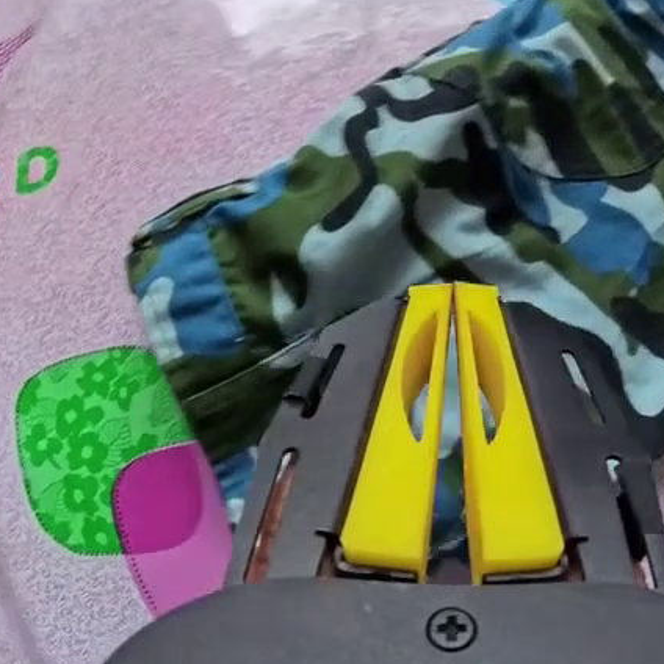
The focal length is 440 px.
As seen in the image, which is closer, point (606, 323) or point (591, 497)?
point (591, 497)

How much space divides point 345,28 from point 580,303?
10.13 inches

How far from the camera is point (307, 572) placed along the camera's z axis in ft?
0.208

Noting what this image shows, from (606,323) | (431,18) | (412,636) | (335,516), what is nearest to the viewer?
(412,636)

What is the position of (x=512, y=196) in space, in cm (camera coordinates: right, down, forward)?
(9.9, -7.6, 22.4)

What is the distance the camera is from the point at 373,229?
210 millimetres

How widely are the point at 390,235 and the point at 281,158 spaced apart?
106mm

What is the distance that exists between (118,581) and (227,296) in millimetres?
201

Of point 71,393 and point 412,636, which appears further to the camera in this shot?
point 71,393

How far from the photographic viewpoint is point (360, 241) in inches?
8.31

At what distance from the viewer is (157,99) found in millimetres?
294

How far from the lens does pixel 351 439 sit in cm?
8.2

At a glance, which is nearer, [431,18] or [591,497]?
[591,497]

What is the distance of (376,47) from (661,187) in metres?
0.223

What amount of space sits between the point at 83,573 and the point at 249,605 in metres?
0.278

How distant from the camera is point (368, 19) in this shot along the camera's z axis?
0.924 ft

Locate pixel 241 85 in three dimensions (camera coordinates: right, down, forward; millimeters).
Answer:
(-71, -171, 285)

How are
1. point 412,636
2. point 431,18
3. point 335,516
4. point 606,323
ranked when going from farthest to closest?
point 431,18 → point 606,323 → point 335,516 → point 412,636

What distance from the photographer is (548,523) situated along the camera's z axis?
6.2 cm

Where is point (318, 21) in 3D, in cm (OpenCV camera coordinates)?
(-2.1, -23.2, 28.6)

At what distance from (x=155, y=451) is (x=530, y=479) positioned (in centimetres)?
24.1

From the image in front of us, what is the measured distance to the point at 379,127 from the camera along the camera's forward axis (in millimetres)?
224

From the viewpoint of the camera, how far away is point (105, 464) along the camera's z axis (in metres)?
0.261
